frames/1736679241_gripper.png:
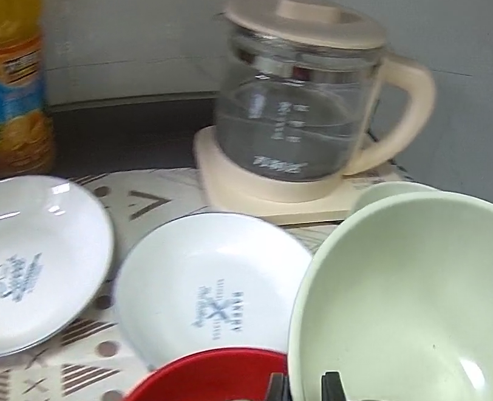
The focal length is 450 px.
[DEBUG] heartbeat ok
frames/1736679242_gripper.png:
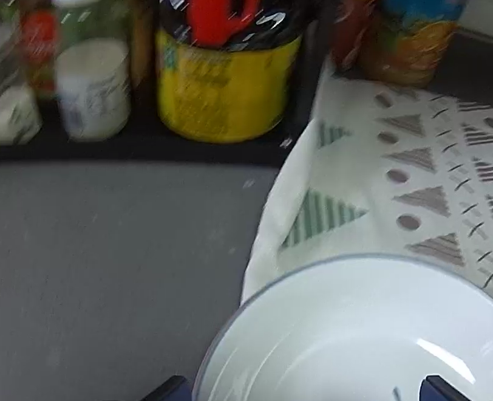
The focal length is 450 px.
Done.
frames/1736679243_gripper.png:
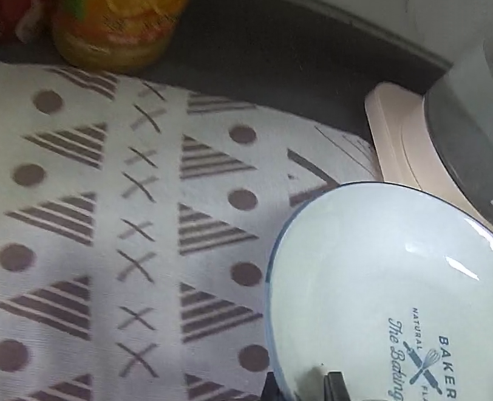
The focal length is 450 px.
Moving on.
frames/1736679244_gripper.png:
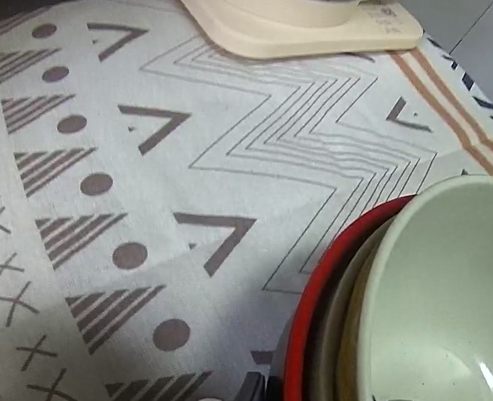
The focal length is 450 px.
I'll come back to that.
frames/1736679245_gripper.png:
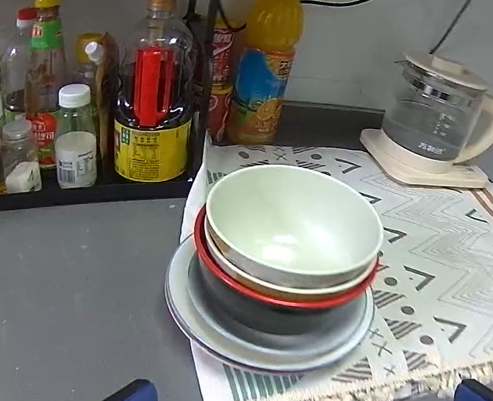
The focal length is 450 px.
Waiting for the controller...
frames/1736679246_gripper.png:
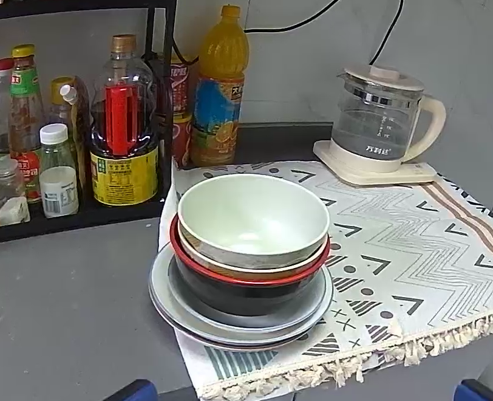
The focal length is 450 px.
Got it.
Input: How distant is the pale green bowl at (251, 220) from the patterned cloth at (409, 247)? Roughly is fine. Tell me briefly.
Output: Around 0.27 metres, point to point.
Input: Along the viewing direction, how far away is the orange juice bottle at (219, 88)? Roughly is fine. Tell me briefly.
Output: Maybe 0.70 metres.
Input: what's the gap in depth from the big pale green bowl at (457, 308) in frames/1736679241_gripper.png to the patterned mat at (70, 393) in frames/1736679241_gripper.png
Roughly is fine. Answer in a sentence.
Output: Depth difference is 0.09 metres.
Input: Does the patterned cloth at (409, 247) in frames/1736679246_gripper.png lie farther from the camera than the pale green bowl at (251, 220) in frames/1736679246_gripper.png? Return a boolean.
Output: True
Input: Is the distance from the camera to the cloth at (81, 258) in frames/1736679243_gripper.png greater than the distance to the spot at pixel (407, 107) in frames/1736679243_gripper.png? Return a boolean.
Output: False
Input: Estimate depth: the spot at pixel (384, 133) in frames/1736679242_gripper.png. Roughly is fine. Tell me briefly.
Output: About 0.37 metres.
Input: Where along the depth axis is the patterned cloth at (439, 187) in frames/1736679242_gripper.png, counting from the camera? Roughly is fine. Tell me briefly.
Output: Close to 0.33 metres.
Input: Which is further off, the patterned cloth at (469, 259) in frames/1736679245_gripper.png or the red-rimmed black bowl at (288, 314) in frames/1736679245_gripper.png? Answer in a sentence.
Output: I'd go with the patterned cloth.
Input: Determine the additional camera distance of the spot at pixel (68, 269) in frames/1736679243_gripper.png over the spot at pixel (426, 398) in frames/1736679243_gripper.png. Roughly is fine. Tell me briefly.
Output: Close to 0.03 metres.
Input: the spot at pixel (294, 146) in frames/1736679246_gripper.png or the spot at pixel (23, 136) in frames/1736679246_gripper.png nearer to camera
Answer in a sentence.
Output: It's the spot at pixel (23, 136) in frames/1736679246_gripper.png.
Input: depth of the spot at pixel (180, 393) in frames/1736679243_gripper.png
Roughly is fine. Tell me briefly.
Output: Close to 0.19 metres.
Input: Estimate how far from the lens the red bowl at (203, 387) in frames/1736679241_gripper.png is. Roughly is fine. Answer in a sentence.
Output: I'd estimate 0.25 metres.
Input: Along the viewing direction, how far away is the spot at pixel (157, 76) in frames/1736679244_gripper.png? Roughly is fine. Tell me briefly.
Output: 0.28 metres, roughly.
